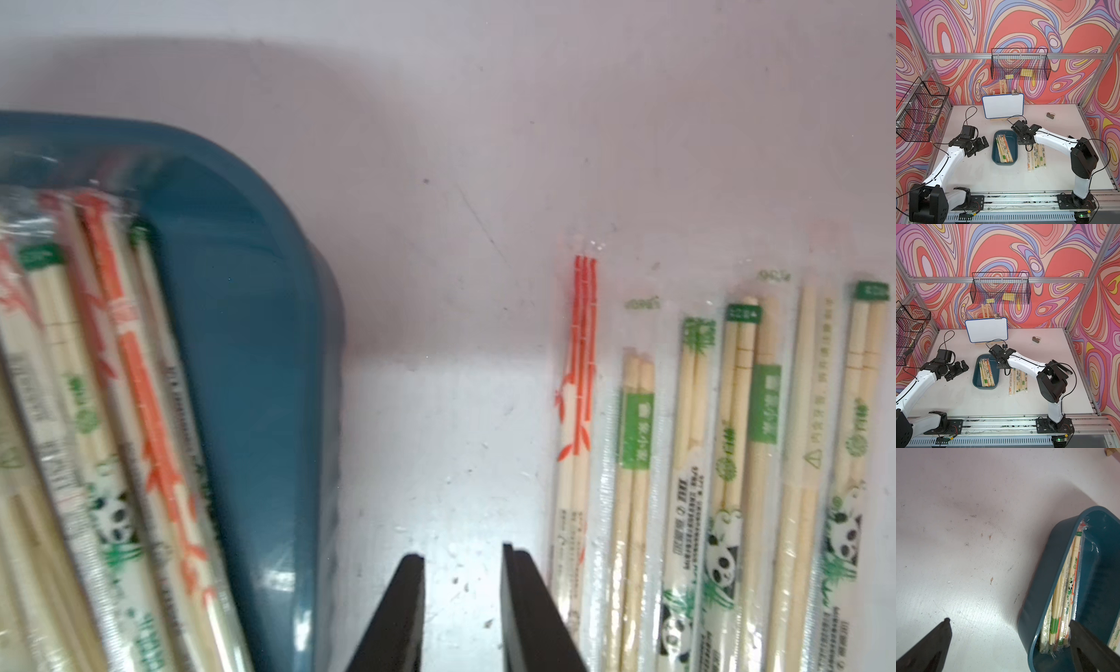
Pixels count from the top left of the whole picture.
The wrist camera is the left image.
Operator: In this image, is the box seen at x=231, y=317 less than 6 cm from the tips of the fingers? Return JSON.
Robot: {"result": false}
